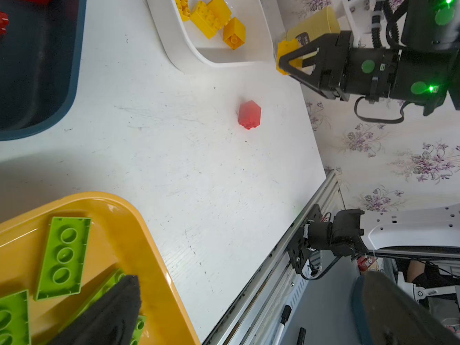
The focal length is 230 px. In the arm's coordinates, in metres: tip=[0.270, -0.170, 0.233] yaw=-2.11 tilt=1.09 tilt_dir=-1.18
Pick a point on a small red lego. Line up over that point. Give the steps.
Small red lego: at (250, 111)
Going straight down, the gripper lands at: (87, 260)
Offset right in the image ≈ 0.233 m
Offset up in the image ≈ 0.242 m
Image right, in the arm's axes = (cos(yaw), sin(yaw)) = (cos(-2.11), sin(-2.11)) = (-0.513, -0.858)
Image up, in the arm's axes = (-sin(yaw), cos(yaw)) = (0.858, -0.513)
Move = offset right × image right + offset up × image up = 0.233 × (-0.513, -0.858) + 0.242 × (0.858, -0.513) = (0.088, -0.324) m
Goal = tip + move = (0.270, -0.170) + (0.088, -0.324) = (0.358, -0.494) m
Distance to move = √(0.088² + (-0.324)²) = 0.336 m
Lined up already (within 0.02 m)? 0.336 ≥ 0.02, so no
